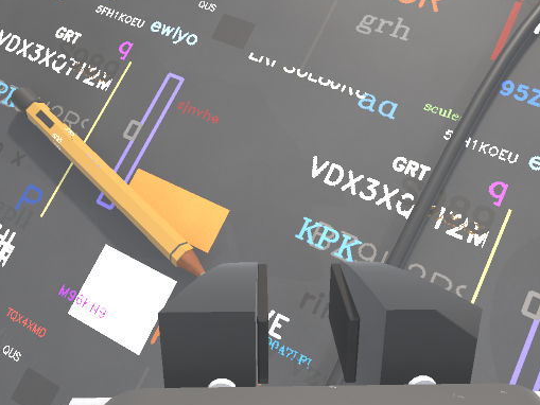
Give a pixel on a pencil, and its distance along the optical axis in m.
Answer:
(108,181), 0.166 m

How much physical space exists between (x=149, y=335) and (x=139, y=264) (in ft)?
0.082

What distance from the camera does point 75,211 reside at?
17.5 centimetres

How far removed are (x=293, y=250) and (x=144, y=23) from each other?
11.4cm

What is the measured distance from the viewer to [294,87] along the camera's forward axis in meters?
0.173

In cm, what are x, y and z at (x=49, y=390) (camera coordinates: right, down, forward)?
(-7.6, 6.5, 15.8)

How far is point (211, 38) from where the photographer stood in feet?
0.606

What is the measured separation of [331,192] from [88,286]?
0.305ft

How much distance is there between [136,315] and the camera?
16.0 centimetres

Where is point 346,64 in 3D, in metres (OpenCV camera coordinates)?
(0.028, -0.051, 0.172)

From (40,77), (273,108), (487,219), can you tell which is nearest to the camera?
(487,219)

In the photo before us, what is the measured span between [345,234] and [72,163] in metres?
0.108

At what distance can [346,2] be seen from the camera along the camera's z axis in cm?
17.9

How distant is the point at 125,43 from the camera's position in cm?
19.1

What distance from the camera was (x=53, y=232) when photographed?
0.174m

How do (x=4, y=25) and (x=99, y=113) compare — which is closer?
(x=99, y=113)

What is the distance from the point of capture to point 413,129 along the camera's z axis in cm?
16.1
